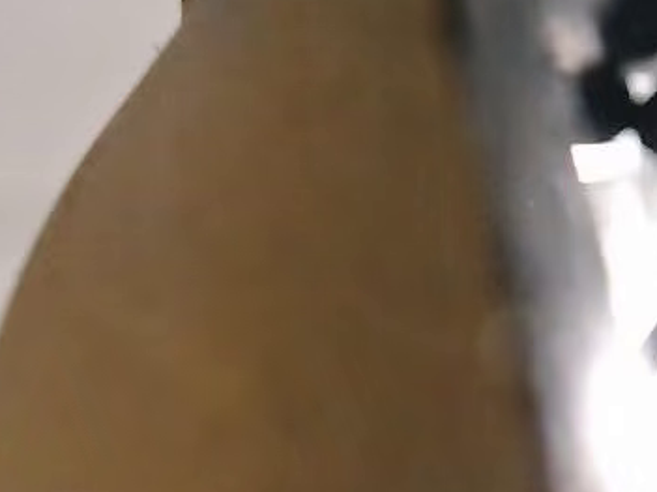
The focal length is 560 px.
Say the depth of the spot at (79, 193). 71 mm
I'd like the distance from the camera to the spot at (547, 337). 63 mm
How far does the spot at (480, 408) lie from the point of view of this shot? 40 mm
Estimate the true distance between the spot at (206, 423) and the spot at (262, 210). 19 mm
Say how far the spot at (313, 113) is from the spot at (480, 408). 30 mm
